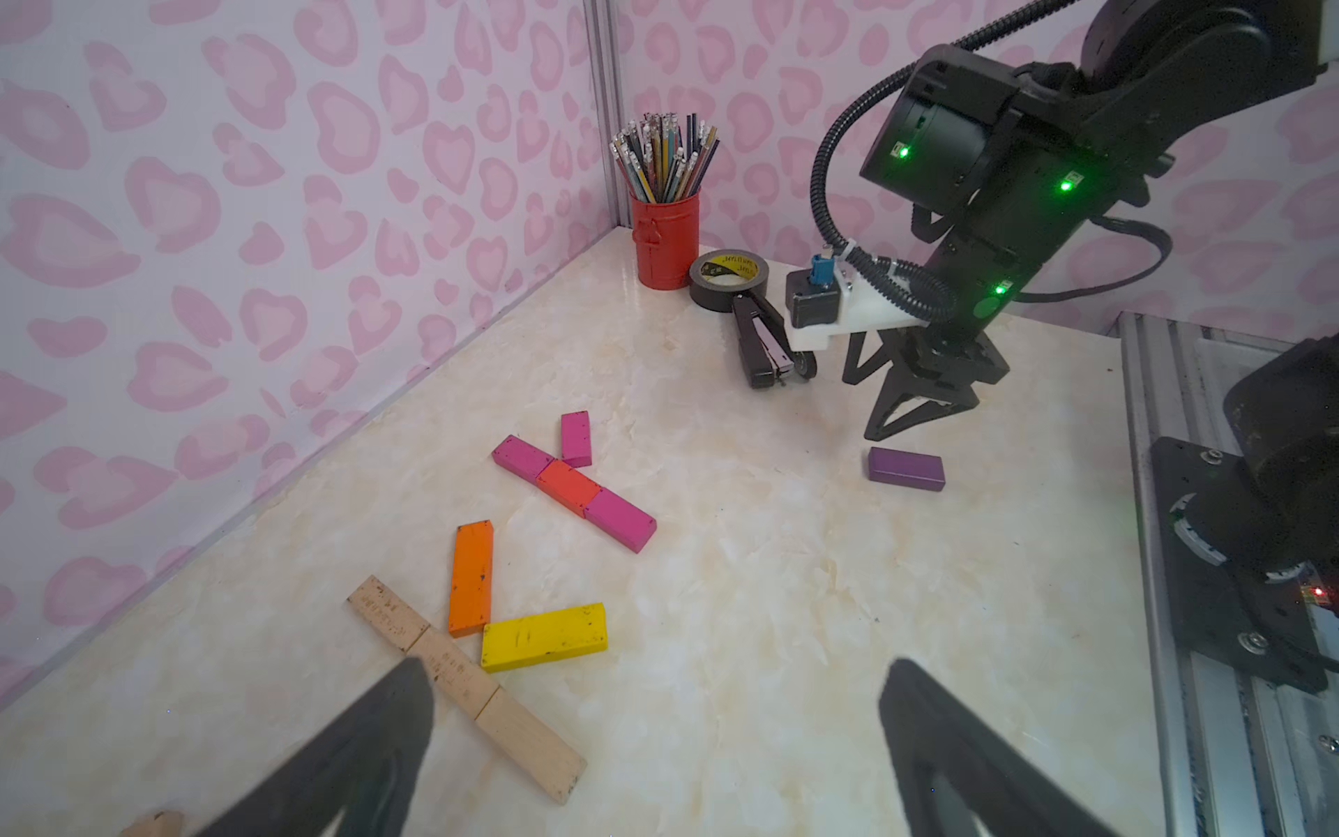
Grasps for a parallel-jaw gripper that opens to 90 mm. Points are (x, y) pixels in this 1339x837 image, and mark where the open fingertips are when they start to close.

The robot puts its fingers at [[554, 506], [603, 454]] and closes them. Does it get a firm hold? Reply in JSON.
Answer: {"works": true}

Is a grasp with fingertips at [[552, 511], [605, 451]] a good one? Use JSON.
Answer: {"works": true}

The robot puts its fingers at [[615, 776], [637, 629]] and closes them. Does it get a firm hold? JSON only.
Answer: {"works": false, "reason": "misses"}

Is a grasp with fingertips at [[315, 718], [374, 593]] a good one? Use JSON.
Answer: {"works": false, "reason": "finger_hits_object"}

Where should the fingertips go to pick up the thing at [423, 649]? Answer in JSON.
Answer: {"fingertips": [[432, 707], [509, 610]]}

